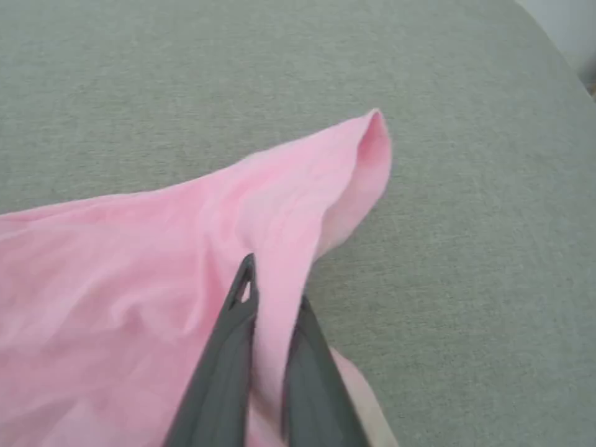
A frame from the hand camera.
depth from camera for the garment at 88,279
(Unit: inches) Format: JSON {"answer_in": 5.2}
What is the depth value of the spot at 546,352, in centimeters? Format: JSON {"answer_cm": 18.4}
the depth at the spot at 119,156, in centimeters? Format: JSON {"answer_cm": 17.5}
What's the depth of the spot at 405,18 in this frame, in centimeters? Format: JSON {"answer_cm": 28.6}
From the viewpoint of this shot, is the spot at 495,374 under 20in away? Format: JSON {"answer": true}
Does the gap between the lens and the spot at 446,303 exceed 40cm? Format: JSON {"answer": false}
